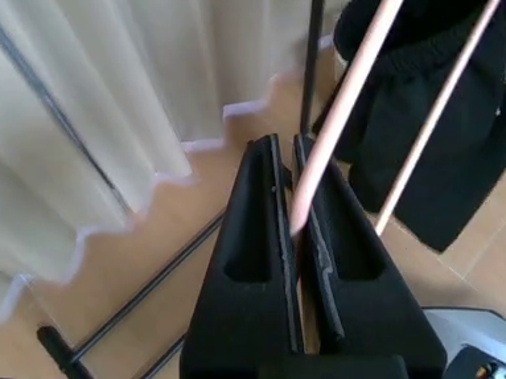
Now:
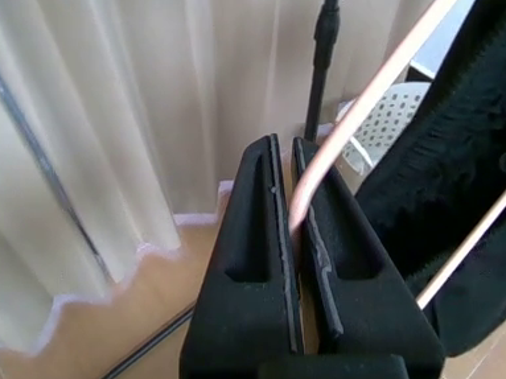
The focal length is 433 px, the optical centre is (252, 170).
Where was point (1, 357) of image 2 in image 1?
[37, 287]
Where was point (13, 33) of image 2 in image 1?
out of view
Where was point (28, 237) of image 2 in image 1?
[43, 175]
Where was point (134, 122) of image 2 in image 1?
[131, 50]
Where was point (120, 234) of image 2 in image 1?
[132, 165]
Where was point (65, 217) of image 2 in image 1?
[76, 153]
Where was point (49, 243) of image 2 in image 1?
[64, 180]
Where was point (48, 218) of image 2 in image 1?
[59, 156]
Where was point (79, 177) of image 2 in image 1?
[84, 112]
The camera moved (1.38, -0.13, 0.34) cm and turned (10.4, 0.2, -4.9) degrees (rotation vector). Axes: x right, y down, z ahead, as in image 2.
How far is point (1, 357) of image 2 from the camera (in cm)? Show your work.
In image 1: (37, 287)
Lens distortion: small
Corrected for the turn = (37, 287) rotated by (-10.4, -0.2, 4.9) degrees = (8, 356)
Shift in x = 8 - 1 = 7 px, too small to triangulate
Estimated depth ≈ 106.4 cm
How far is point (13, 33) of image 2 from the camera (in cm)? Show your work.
In image 1: out of view, so can't triangulate
Estimated depth ≈ 60.7 cm
